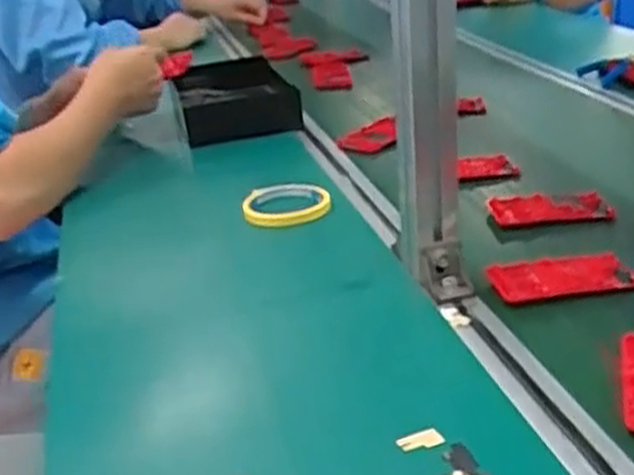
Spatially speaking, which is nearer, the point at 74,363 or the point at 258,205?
the point at 258,205

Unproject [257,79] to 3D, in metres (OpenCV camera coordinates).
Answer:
(-0.089, -0.240, 1.295)

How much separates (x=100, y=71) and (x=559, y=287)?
66.6cm

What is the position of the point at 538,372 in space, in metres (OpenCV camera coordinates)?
(0.154, 0.094, 0.577)

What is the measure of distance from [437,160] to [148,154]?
567 mm

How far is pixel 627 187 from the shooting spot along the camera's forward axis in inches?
45.94

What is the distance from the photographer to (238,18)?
69.47 inches

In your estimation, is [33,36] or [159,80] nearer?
[159,80]

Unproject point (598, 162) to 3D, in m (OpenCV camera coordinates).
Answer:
(0.401, -0.107, 1.176)

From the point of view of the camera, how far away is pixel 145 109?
45.01 inches

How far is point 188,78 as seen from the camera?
126.3 cm

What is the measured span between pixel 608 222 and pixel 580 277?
5.83 inches

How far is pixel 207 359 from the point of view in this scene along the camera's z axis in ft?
3.556

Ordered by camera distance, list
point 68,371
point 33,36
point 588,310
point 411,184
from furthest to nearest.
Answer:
point 33,36 > point 68,371 > point 411,184 > point 588,310

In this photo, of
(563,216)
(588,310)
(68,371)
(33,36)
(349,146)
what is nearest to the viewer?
(588,310)

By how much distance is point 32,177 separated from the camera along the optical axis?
91.8 centimetres

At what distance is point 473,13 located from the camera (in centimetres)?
181.1

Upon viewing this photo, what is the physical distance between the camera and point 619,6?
2.152 metres

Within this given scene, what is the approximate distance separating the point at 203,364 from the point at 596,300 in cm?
58.0

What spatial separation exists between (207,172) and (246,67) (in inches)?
7.73

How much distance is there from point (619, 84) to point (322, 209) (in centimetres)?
57.8

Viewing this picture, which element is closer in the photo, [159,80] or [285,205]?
[285,205]

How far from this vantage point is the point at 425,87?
0.631 metres
